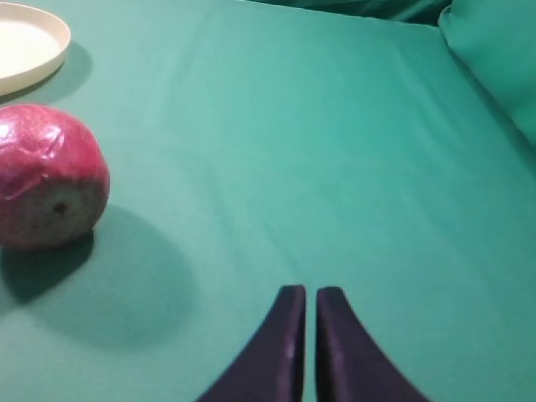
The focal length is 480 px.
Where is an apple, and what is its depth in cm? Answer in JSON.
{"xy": [44, 177], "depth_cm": 23.5}
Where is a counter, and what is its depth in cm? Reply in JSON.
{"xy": [368, 152], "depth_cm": 40.5}
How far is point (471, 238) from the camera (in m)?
0.339
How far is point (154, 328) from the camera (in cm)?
25.6
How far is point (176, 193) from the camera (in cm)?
33.9
